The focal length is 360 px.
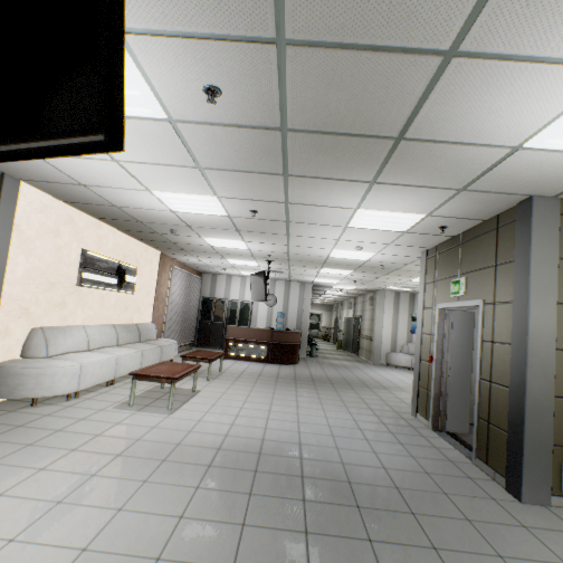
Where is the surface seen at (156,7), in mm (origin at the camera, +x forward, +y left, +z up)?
(1988, 688, 1513)

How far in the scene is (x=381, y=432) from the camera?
5652 millimetres

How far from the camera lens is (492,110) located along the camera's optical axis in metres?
2.59

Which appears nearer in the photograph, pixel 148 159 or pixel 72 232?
pixel 148 159

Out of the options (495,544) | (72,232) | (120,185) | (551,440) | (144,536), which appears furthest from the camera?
(72,232)

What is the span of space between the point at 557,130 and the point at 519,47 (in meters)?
1.08

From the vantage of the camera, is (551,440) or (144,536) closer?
(144,536)

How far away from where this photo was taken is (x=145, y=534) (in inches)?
101

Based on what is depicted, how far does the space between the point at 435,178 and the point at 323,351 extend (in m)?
17.0

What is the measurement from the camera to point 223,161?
3.93 m

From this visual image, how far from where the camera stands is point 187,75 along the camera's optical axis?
2.54 m

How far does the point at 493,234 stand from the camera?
480cm

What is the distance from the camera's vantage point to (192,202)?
219 inches

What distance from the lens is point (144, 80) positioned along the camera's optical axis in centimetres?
267

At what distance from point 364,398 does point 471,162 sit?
6153mm

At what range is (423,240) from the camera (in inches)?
256

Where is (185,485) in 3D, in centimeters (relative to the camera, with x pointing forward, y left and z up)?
(335, 90, -193)

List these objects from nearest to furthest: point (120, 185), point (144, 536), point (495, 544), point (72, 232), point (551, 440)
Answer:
point (144, 536) → point (495, 544) → point (551, 440) → point (120, 185) → point (72, 232)

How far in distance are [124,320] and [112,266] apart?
5.39ft

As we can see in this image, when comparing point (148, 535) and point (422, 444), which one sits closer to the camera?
point (148, 535)

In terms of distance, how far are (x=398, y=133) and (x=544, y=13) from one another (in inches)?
50.0

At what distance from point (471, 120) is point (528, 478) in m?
3.60

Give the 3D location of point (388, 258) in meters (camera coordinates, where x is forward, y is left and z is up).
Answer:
(8.50, -2.53, 0.54)
